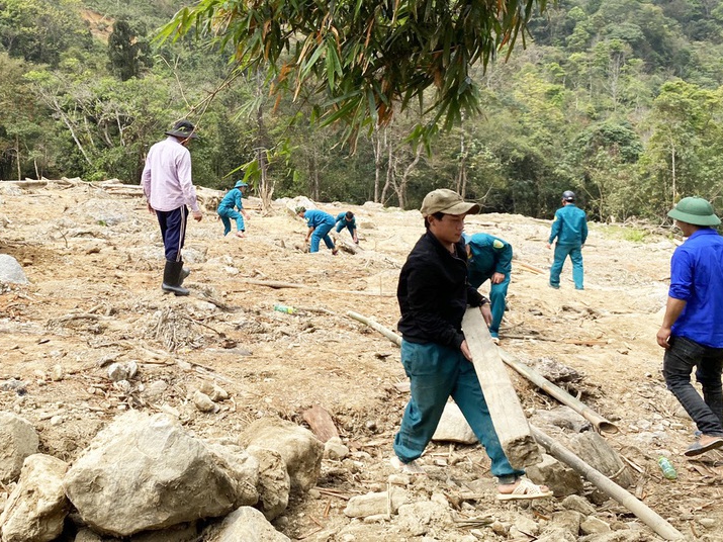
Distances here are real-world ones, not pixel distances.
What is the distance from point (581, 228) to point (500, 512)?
7919mm

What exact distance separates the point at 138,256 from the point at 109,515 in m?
7.46

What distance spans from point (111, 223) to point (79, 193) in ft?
21.8

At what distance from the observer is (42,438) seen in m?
3.40

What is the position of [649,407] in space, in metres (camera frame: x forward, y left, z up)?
(5.97, -2.51, -1.19)

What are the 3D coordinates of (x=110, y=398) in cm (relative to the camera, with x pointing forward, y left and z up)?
(416, 152, -78)

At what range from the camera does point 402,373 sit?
5648 millimetres

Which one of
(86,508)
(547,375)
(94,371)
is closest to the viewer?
(86,508)

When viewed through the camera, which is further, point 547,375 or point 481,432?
point 547,375

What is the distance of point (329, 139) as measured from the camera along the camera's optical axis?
1345 inches

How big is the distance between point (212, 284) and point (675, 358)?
529cm

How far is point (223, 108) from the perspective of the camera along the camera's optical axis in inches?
1297

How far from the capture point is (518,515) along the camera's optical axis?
127 inches

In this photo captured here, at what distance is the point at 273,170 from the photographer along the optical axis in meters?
29.5

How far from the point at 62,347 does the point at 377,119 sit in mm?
3305

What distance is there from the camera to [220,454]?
292cm

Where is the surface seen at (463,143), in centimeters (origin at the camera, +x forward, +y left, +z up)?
(3334, -497, 622)

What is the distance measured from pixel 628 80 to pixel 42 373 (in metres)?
57.4

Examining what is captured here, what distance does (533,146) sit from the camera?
118 ft

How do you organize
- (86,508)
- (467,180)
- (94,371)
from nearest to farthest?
(86,508)
(94,371)
(467,180)

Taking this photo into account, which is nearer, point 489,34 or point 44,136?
point 489,34

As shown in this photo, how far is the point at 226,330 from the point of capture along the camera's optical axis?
6.08 m

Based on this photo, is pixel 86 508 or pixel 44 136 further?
pixel 44 136
